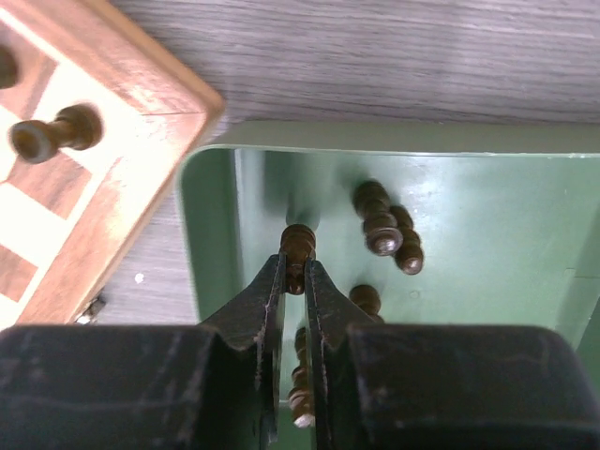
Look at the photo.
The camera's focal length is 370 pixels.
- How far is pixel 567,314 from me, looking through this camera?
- 0.195m
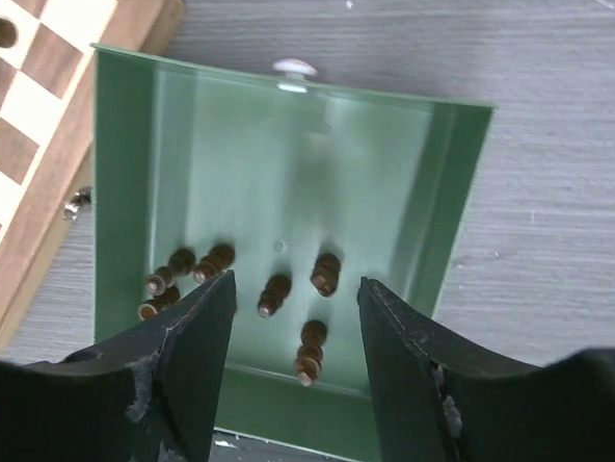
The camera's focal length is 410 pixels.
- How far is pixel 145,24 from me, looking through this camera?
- 0.215m
